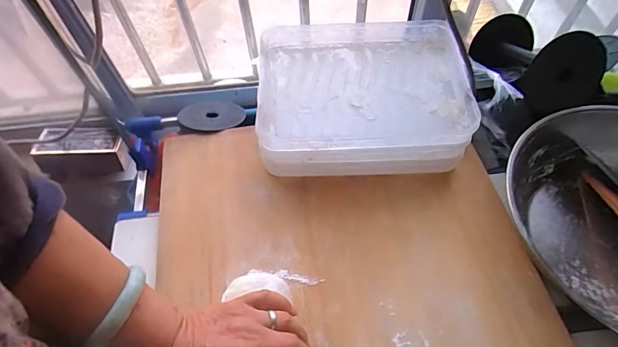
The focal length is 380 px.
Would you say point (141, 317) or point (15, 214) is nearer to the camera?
point (15, 214)

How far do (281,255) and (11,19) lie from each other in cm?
70.1

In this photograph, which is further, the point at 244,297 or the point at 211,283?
the point at 211,283

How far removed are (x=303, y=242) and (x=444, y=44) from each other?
346mm

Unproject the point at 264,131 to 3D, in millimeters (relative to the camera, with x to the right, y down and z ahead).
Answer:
(-58, -54, 484)

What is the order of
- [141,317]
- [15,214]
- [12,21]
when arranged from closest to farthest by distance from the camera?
[15,214]
[141,317]
[12,21]

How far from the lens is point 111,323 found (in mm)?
293

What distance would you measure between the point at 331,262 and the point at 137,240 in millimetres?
261

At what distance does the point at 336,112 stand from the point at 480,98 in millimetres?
206

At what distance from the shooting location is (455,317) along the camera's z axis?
417mm

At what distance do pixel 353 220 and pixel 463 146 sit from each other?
0.548 ft

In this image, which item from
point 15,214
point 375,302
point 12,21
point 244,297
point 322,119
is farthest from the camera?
point 12,21

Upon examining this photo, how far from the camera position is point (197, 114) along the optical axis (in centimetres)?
60.7

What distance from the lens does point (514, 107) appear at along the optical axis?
0.502 m

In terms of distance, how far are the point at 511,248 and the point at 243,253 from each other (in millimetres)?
335

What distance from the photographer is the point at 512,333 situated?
0.410 meters

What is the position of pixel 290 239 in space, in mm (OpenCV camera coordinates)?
(-24, 83, 476)

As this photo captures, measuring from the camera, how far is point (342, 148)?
468 mm

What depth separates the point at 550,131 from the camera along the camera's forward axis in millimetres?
511

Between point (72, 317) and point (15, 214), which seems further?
point (72, 317)

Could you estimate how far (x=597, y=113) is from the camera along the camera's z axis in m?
0.495

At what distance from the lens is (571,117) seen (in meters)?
0.504

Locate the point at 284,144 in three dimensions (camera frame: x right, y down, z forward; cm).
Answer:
(-2.9, -3.5, 46.3)
